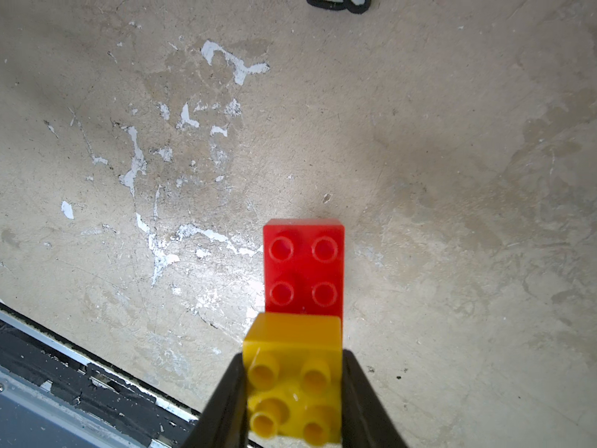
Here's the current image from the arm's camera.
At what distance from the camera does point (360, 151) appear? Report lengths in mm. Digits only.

221

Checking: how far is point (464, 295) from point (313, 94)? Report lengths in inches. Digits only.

8.5

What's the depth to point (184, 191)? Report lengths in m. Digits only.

0.234

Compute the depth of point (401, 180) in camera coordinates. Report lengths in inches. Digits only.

8.8

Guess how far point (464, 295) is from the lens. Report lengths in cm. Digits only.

23.5

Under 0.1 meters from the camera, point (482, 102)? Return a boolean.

False

